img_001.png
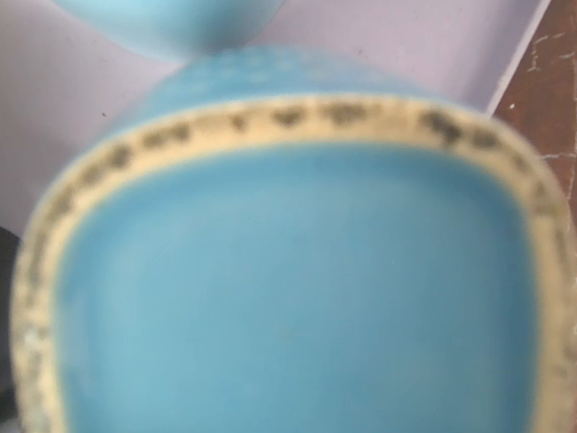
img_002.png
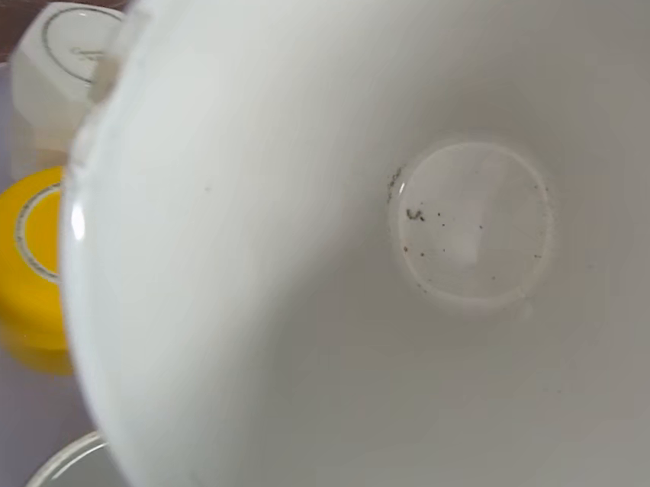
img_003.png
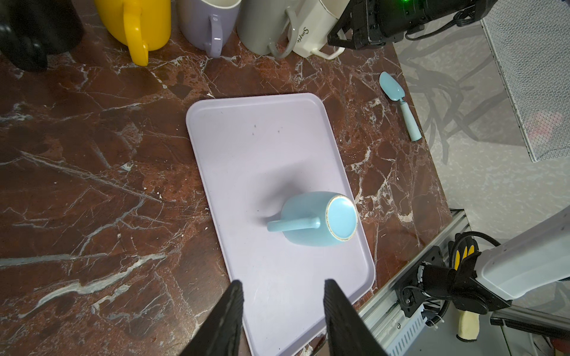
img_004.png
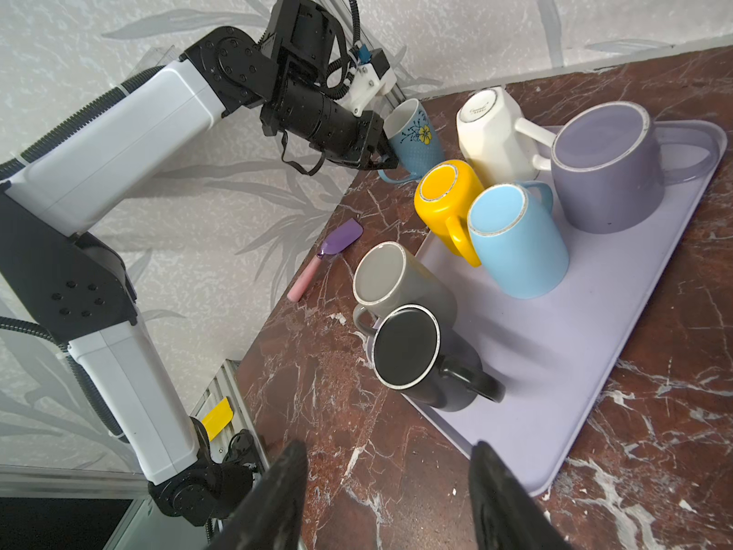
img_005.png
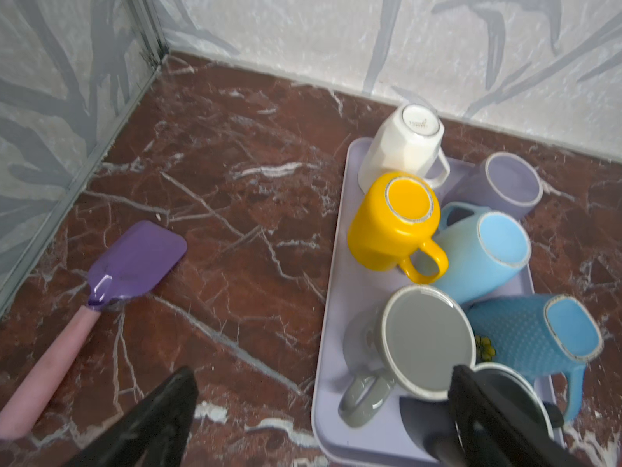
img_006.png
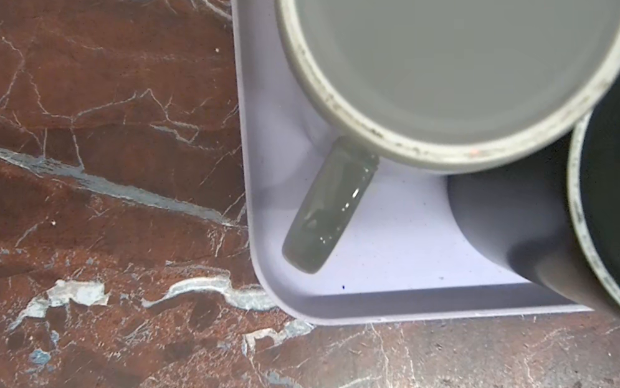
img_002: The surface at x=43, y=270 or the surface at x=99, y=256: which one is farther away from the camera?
The more distant is the surface at x=43, y=270.

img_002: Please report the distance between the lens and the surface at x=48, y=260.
It's roughly 0.263 metres from the lens.

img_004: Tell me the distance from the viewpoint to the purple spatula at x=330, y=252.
About 0.612 metres from the camera.

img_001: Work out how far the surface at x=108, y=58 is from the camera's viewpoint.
Around 0.122 metres.

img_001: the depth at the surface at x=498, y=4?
Roughly 0.130 metres.

